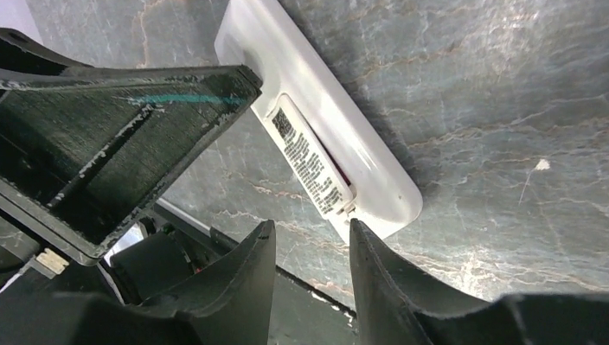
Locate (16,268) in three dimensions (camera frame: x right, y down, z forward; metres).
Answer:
(-0.125, 0.042, 0.164)

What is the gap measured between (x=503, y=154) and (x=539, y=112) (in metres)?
0.019

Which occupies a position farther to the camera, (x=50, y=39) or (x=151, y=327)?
(x=50, y=39)

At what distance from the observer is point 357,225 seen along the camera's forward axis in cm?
13.4

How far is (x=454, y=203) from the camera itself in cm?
15.3

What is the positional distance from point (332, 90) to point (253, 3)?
0.055 metres

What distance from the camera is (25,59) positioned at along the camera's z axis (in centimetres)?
16.8

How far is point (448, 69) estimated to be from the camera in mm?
134

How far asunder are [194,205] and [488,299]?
0.832ft

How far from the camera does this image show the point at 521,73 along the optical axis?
0.118 m

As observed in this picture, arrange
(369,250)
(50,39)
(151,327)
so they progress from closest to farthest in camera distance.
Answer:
(151,327) → (369,250) → (50,39)

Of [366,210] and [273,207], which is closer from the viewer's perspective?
[366,210]

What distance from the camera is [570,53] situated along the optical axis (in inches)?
4.22

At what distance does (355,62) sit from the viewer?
0.161 metres

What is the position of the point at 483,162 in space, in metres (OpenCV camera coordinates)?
(0.067, -0.004, 0.138)

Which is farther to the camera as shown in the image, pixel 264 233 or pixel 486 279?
pixel 486 279

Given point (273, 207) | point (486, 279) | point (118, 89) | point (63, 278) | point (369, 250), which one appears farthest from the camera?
point (63, 278)

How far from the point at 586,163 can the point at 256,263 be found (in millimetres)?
106

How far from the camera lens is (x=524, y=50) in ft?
0.377

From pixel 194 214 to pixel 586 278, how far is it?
0.296m

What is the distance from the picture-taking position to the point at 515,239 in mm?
140

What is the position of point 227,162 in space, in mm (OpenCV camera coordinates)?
(-54, -7, 267)

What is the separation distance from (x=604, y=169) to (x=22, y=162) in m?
0.191
